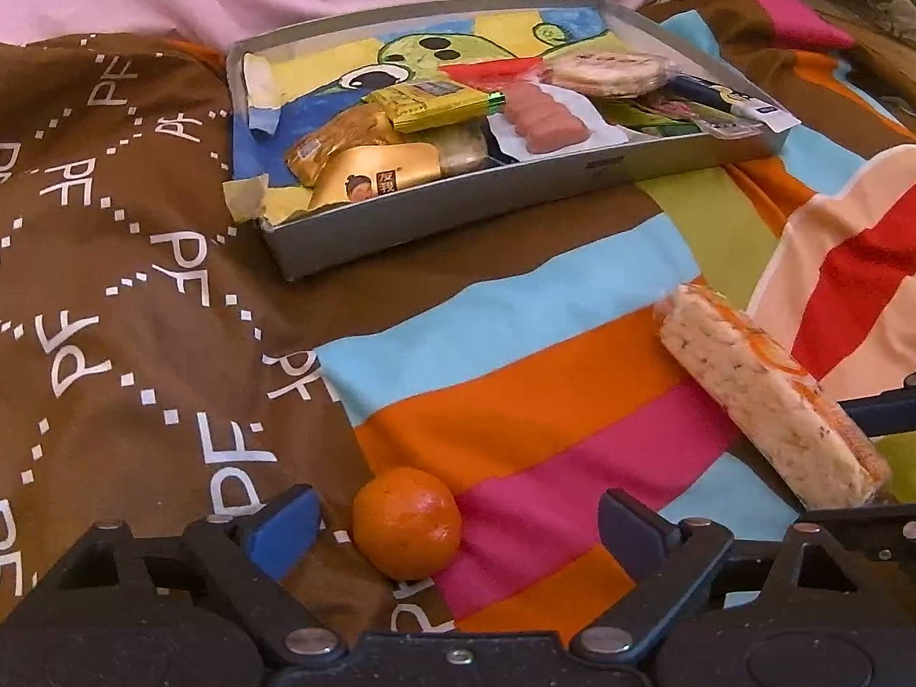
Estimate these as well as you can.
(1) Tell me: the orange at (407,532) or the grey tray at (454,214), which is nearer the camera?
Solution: Measured from the camera, the closer of the orange at (407,532) and the grey tray at (454,214) is the orange.
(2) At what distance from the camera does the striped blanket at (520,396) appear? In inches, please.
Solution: Measured from the camera, the striped blanket at (520,396) is 7.5 in away.
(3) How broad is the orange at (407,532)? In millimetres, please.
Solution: Side to side, the width of the orange at (407,532) is about 34 mm.
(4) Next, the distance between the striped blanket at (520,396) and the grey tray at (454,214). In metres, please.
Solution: Between the striped blanket at (520,396) and the grey tray at (454,214), the distance is 0.094 m.
